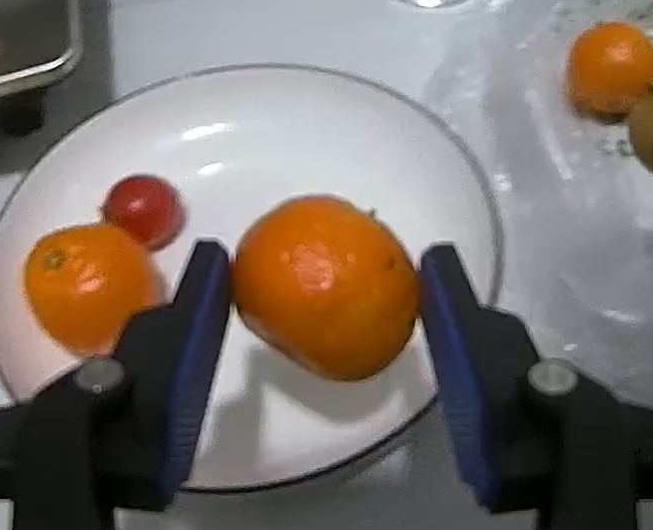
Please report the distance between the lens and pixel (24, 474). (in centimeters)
around 6.4 centimeters
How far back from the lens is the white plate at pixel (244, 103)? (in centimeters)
around 25.0 centimeters
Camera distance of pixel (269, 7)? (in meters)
around 0.345 meters
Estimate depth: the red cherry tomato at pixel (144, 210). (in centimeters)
around 21.3 centimeters
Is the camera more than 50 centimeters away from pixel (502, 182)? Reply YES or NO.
NO
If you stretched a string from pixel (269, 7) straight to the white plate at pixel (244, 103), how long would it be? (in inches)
around 5.1 inches
